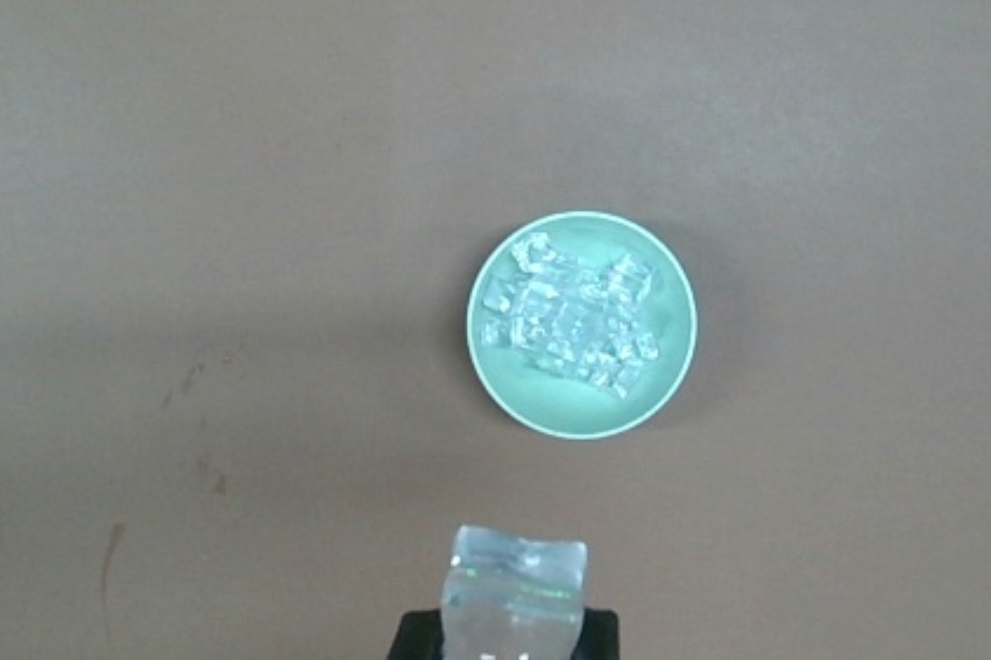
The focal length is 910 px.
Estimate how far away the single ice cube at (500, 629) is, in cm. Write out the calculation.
Actual size: about 2.2 cm
Edges: (442, 620), (577, 641)
Apparent size = sqrt((577 - 442)^2 + (641 - 620)^2) = 137 px
Depth = focal length * actual size / apparent size = 910 * 2.2 / 137 = 14.6 cm
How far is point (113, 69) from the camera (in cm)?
56.1
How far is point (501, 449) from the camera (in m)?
0.596
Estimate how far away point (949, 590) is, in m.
0.613
